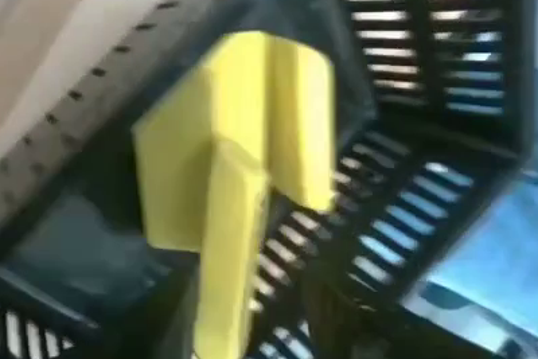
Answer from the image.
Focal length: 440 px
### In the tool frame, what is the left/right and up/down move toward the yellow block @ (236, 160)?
left 0.5 centimeters, up 2.8 centimeters

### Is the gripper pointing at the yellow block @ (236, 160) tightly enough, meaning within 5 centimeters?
yep

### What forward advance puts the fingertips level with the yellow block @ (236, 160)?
1.3 centimeters

